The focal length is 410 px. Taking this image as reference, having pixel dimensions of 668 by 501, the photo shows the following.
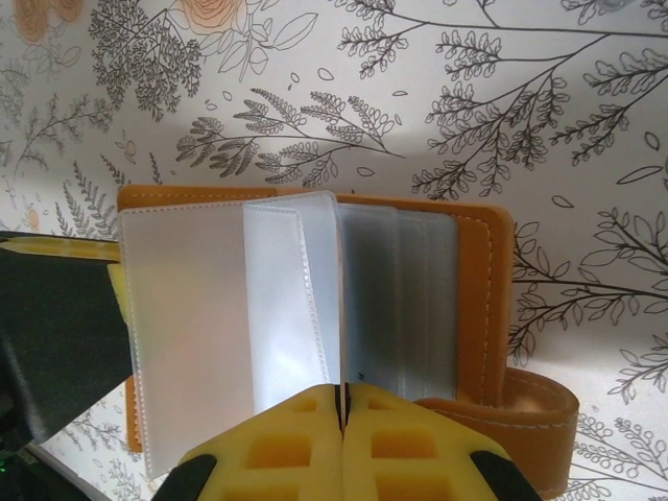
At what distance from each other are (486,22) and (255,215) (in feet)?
0.29

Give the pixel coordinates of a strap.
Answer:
(543, 416)

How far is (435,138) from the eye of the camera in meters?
0.13

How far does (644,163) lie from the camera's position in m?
0.10

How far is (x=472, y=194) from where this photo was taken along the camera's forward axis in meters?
0.12

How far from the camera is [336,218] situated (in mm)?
115

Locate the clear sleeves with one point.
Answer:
(293, 303)

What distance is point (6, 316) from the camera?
10.9cm

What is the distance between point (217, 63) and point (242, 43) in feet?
0.05

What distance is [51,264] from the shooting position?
113mm

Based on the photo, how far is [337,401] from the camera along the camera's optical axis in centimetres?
8.1

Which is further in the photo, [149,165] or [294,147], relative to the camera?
[149,165]

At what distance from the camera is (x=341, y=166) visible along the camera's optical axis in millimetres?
145

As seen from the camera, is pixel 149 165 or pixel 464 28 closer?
pixel 464 28

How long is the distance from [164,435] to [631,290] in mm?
141

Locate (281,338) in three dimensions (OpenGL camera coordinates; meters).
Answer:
(-0.018, -0.028, -0.131)

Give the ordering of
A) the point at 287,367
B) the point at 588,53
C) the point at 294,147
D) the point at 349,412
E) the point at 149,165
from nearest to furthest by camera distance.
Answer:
the point at 349,412 < the point at 588,53 < the point at 287,367 < the point at 294,147 < the point at 149,165

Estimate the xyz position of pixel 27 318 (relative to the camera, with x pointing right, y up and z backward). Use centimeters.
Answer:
(-8.5, -1.9, -11.1)
